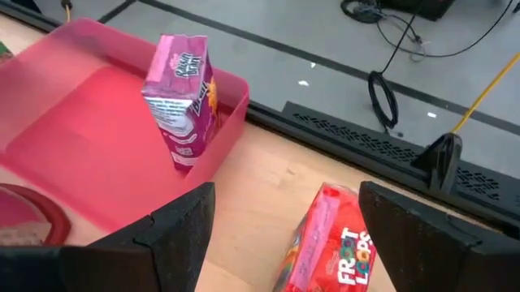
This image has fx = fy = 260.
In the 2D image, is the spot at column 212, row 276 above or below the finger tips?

In the 2D image, the spot at column 212, row 276 is below the finger tips.

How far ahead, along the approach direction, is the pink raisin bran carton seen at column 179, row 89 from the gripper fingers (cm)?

That'd be 10.0 centimetres.

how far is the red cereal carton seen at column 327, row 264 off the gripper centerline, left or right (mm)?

24 millimetres to the right to line up with the red cereal carton seen at column 327, row 264.

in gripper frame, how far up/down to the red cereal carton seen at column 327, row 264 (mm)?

The gripper's vertical error to the red cereal carton seen at column 327, row 264, expressed in its own frame, is 49 millimetres down.

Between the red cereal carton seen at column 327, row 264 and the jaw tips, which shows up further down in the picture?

The red cereal carton seen at column 327, row 264 is further down in the picture.

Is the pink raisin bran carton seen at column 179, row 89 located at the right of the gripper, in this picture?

no

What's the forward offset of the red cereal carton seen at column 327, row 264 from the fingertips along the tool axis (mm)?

The red cereal carton seen at column 327, row 264 is 11 millimetres ahead.

